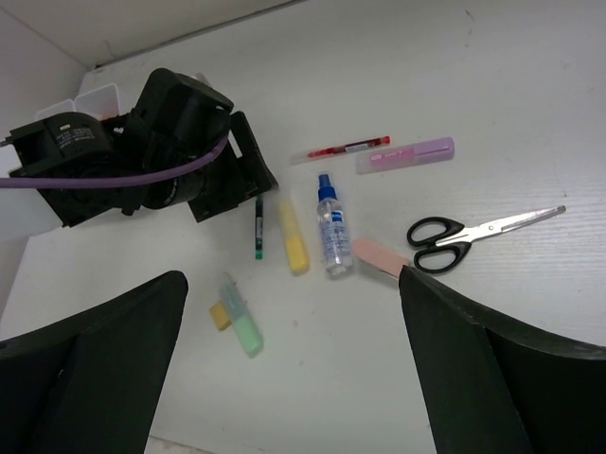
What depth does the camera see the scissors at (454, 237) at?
approximately 0.403 m
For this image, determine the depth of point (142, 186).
approximately 0.304 m
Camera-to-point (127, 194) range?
approximately 0.301 m
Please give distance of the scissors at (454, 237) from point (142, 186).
approximately 0.314 m
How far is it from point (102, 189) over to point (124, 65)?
approximately 0.661 m
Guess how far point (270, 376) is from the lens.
approximately 0.446 m
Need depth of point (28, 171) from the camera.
approximately 0.261 m
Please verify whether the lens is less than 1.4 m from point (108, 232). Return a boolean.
true
